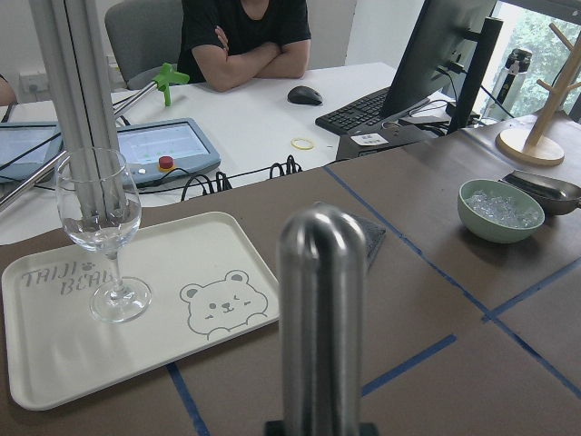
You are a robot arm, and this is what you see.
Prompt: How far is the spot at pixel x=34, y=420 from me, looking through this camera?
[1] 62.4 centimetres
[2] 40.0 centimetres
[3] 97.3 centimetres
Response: [2]

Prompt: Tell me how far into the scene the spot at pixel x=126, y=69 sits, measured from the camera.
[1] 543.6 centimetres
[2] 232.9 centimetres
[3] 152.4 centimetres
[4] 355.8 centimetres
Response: [3]

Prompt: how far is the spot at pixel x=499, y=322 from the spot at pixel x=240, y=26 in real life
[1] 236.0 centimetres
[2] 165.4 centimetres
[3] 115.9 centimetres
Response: [3]

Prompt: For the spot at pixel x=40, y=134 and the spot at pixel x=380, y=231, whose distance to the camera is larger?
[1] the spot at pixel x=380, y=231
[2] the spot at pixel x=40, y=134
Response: [2]

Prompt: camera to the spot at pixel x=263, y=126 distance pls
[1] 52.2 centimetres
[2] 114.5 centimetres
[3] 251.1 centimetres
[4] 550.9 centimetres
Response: [2]

